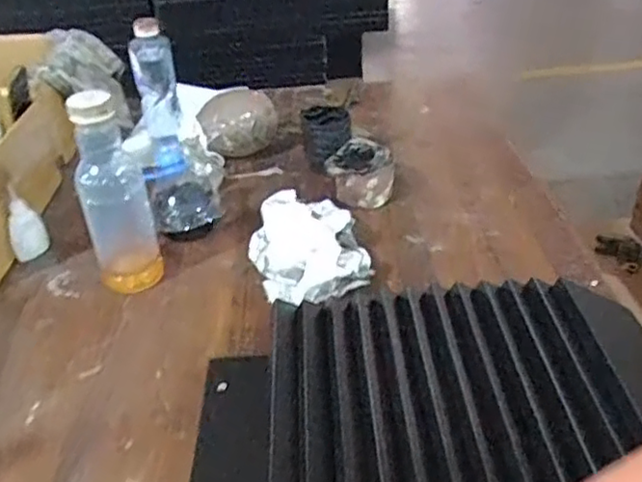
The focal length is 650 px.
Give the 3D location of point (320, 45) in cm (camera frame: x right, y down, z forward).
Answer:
(-0.1, -45.4, 151.3)

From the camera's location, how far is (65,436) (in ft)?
1.74

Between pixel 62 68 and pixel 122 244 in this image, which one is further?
pixel 62 68

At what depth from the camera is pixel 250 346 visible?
23.82 inches

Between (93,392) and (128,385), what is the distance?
0.101 feet

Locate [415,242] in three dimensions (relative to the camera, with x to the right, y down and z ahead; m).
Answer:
(0.105, 0.002, 0.722)

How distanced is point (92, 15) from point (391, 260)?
3.440 feet

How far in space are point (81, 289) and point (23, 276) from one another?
8.1cm

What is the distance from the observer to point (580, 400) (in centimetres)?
47.2

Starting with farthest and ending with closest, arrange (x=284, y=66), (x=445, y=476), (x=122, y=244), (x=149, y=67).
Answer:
1. (x=284, y=66)
2. (x=149, y=67)
3. (x=122, y=244)
4. (x=445, y=476)

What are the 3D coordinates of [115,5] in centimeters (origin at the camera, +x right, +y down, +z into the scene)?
(-44.2, -50.7, 139.9)

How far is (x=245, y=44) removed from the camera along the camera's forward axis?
5.140ft

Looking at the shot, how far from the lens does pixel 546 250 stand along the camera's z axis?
697 millimetres

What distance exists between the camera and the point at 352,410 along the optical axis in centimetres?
48.3

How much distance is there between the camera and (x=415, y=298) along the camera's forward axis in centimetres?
57.7

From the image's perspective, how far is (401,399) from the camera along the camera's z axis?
0.49 meters

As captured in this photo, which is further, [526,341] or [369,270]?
[369,270]

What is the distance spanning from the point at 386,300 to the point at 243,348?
0.14m

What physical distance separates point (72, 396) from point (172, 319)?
4.63 inches

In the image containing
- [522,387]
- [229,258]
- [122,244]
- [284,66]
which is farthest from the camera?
[284,66]

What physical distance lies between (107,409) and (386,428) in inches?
9.68

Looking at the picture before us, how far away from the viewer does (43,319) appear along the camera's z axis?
25.34 inches

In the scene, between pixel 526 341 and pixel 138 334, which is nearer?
pixel 526 341
